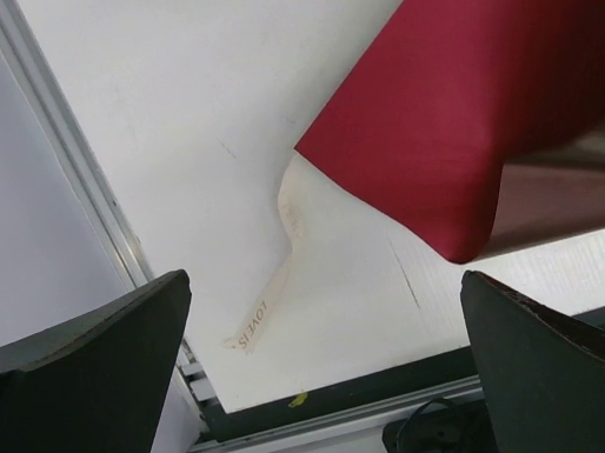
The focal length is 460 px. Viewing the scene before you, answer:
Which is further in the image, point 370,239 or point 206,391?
point 206,391

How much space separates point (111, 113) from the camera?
1.283 ft

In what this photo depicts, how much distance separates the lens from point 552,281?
0.331 metres

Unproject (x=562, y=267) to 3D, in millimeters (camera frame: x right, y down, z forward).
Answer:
(190, 30, 326)

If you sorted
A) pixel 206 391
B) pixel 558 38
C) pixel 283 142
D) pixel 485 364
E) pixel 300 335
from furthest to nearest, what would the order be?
pixel 206 391, pixel 300 335, pixel 283 142, pixel 558 38, pixel 485 364

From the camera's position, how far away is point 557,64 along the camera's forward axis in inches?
11.32

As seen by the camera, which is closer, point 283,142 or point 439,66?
point 439,66

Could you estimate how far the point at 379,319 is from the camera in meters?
0.375

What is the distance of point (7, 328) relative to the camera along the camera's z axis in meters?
0.368

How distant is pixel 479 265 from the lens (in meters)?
0.342

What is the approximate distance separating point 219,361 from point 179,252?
0.107 meters

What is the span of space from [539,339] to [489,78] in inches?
10.06

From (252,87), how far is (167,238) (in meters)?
0.150

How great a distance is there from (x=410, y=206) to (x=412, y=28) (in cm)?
12.2

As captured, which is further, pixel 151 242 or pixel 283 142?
pixel 151 242

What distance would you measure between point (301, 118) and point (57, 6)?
22.0 cm

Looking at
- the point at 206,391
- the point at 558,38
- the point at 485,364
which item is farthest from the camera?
the point at 206,391

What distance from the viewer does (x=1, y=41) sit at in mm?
418

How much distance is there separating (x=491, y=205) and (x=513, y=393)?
0.778 ft

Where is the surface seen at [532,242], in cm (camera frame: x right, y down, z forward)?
(15.7, 1.1, 30.6)

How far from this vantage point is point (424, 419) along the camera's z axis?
0.385 m

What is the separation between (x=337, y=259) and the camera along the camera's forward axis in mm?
371

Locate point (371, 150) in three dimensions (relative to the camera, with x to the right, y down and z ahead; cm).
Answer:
(5.0, -5.6, 33.4)
